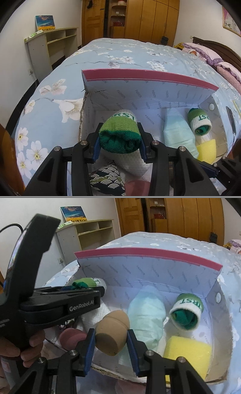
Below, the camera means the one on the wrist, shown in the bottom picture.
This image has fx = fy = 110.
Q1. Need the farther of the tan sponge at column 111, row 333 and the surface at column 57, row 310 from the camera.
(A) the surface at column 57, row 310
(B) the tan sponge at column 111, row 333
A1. (B)

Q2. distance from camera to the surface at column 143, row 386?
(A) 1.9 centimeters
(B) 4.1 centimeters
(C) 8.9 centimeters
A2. (C)

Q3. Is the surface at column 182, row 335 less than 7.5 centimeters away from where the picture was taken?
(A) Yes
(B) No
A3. (B)

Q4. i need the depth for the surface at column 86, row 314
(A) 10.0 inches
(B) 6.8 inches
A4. (B)

